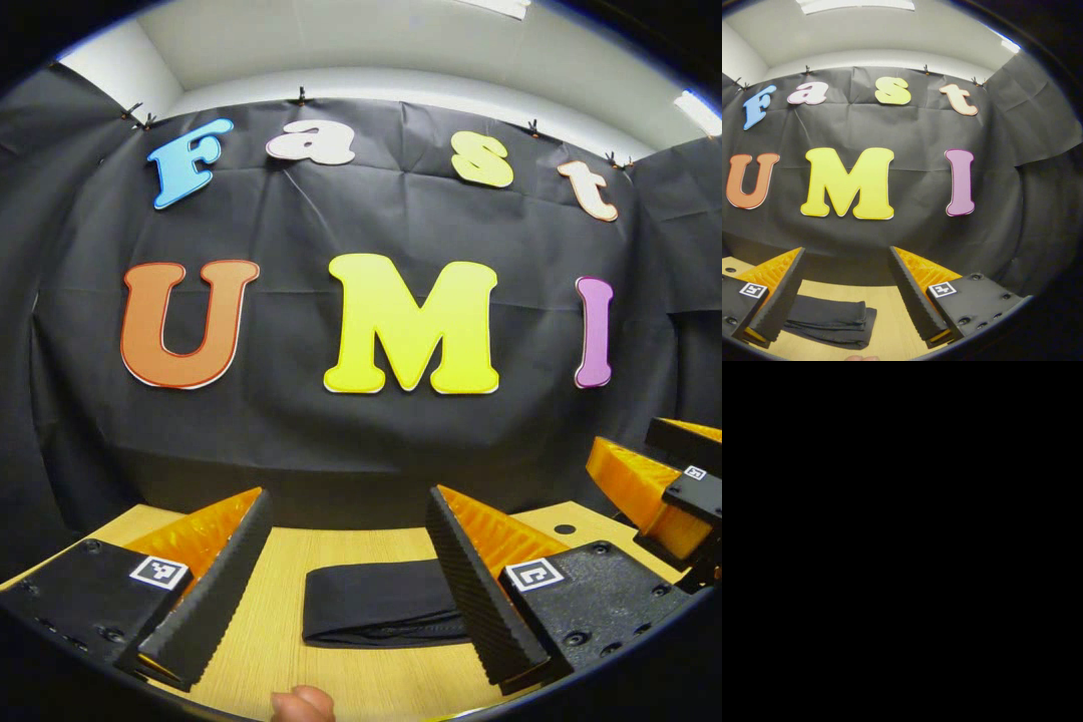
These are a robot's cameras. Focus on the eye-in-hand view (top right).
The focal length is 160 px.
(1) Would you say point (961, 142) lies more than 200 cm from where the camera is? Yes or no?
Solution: no
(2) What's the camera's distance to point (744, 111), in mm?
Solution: 500 mm
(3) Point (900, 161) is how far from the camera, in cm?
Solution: 63.6 cm
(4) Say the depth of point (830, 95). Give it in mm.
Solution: 660 mm
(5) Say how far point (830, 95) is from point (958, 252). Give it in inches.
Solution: 41.3 in
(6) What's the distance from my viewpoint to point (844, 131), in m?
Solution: 0.620 m
